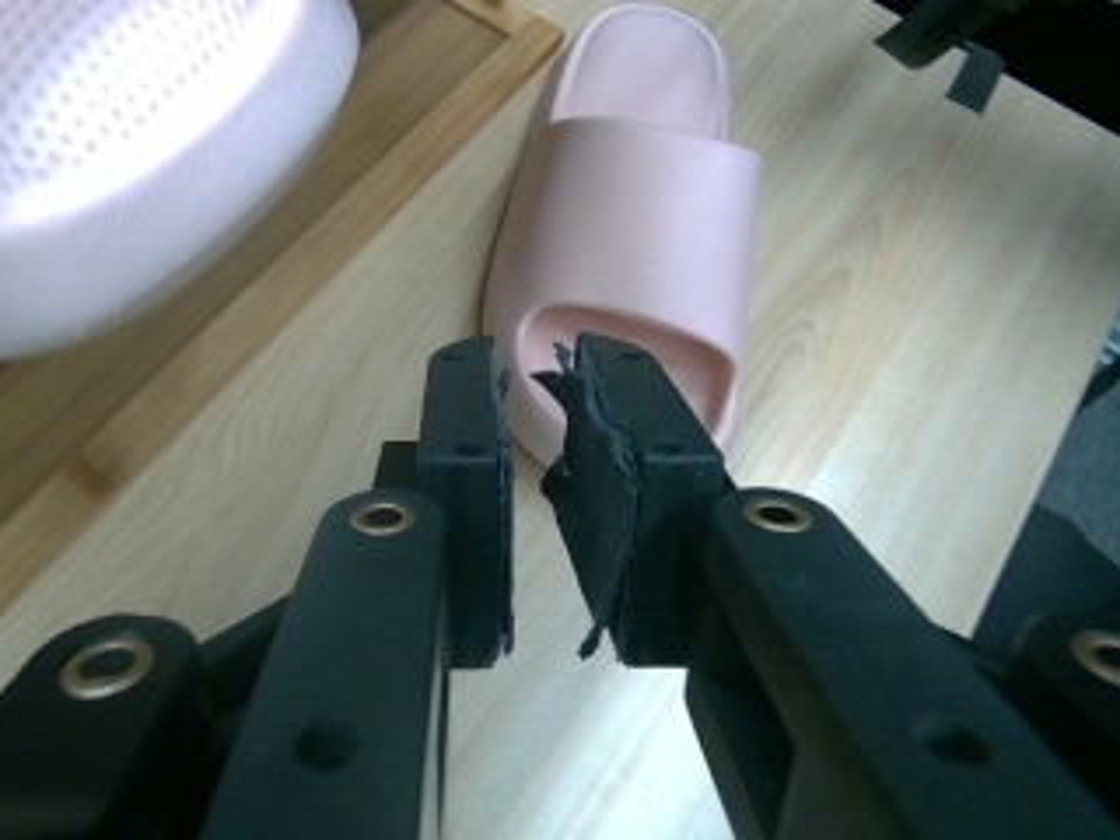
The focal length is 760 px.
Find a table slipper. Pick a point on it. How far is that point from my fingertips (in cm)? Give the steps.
Where the fingertips would meet: pixel (516, 387), depth ~ 10.8 cm
Table slipper: pixel (635, 225), depth ~ 27.7 cm
Ahead = object depth - fingertip depth = 27.7 - 10.8 = 16.9 cm
Right of the fingertips ~ 5.1 cm
Down from the fingertips ~ -6.7 cm
Straight-line distance = sqrt(ahead**2 + right**2 + down**2) = sqrt(16.9**2 + 5.1**2 + (-6.7)**2) = 18.9 cm
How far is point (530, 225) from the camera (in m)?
0.304
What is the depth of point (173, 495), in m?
0.296
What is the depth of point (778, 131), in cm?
39.0
